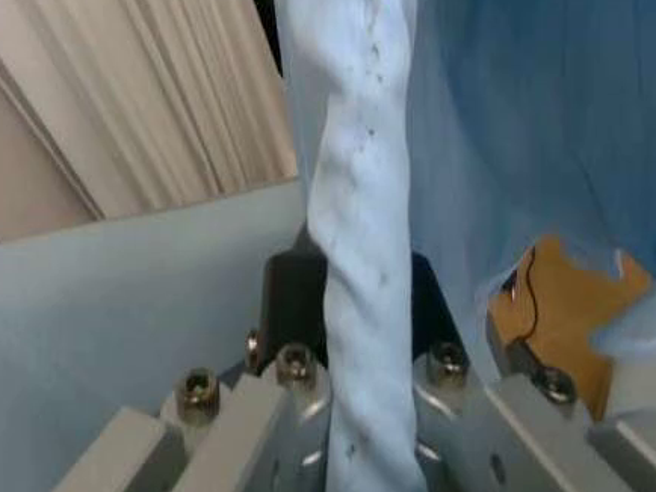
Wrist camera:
Give me the range from the camera to point 135,138. -> 117.5 cm.
Which has more distance from the camera: point 12,82 or point 23,464? -> Point 12,82.
For point 67,397 and point 112,58, whose distance to the camera is larger? -> Point 112,58.
Tell me the distance between the camera and point 126,195. -> 123.5 cm.
Tell me the distance between the camera and point 209,246. -> 68.0 cm.
